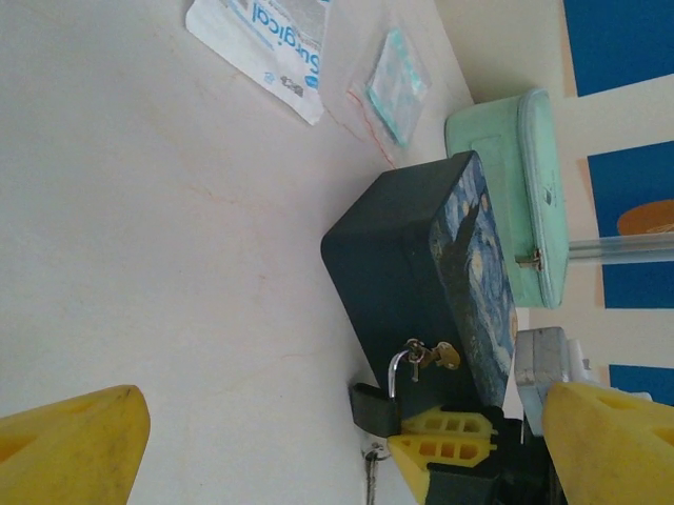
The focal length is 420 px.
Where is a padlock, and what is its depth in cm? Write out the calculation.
Position in the image: (375, 409)
Endpoints: (350, 388), (395, 393)
Span in the image = √((395 − 350)² + (393 − 388)²) = 45 px
Physical span ≈ 2.9 cm
Depth = focal length × physical span / span in the image = 420 × 2.9 / 45 = 27.1 cm
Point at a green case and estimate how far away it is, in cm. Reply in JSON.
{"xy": [509, 130], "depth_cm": 43.4}
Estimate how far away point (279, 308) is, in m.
0.224
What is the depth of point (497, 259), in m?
0.322
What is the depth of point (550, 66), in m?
0.543
